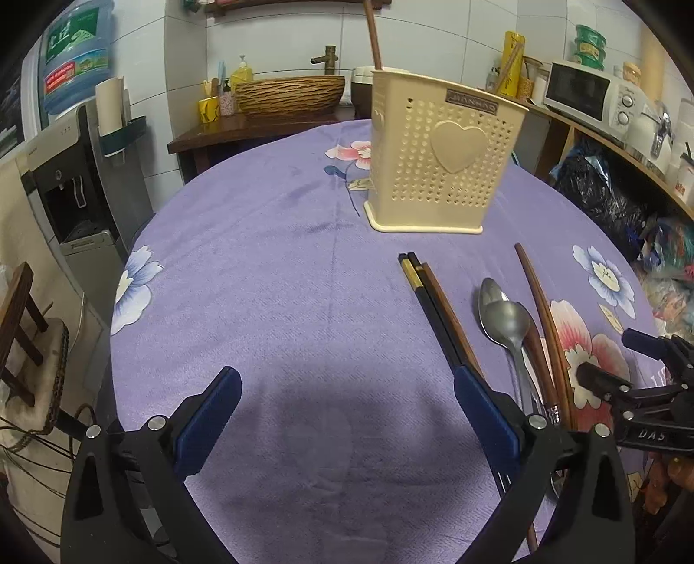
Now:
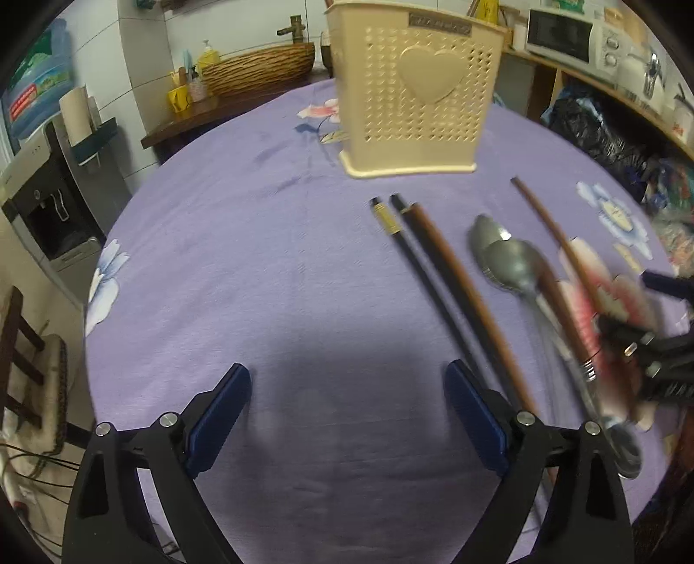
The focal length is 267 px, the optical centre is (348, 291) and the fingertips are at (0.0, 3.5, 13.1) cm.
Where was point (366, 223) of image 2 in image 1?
[386, 275]
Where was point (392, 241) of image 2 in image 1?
[410, 294]
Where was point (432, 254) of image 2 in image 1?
[439, 308]
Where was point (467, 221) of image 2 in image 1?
[473, 282]
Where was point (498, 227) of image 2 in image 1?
[499, 289]
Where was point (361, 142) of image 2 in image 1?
[388, 200]
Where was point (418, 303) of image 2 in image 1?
[424, 348]
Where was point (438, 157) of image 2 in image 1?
[451, 219]
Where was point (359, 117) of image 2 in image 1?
[390, 178]
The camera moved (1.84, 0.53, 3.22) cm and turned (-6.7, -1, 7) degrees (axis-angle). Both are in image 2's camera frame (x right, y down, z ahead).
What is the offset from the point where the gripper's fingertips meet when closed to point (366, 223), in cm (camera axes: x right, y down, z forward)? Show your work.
Match in image 1: (386, 275)
Lens distortion: small
With the camera's turn undone = (386, 275) rotated by (6.7, 1, -7) degrees = (387, 238)
Parallax in x = 387 - 366 = 21 px
Pixels from centre = 387 - 348 = 39 px
Depth = (focal length * move right - pixels from centre * move ahead) / parallax = (267 * 1.84 - 39 * 3.22) / 21 = (491.28 - 125.58) / 21 = 365.7 / 21 = 17.4 cm
Right of the camera ~ 1.3 cm
Down from the camera ~ -4.6 cm
From the fingertips = (right, down, depth) - fingertips = (1.3, -4.6, 17.4) - (0.0, 3.5, 13.1) = (1.3, -8.1, 4.3) cm
Between the fingers? no
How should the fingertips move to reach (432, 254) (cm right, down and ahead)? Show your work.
Match in image 1: (439, 308)
Lens distortion: small
With the camera's turn undone = (439, 308) rotated by (6.7, 1, -7) degrees = (444, 265)
Parallax in x = 444 - 432 = 12 px
Pixels from centre = 444 - 348 = 96 px
Depth = (focal length * move right - pixels from centre * move ahead) / parallax = (267 * 1.84 - 96 * 3.22) / 12 = (491.28 - 309.12) / 12 = 182.16 / 12 = 15.2 cm
Right of the camera ~ 5.0 cm
Down from the camera ~ -2.2 cm
From the fingertips = (right, down, depth) - fingertips = (5.0, -2.2, 15.2) - (0.0, 3.5, 13.1) = (5.0, -5.7, 2.1) cm
Between the fingers? no
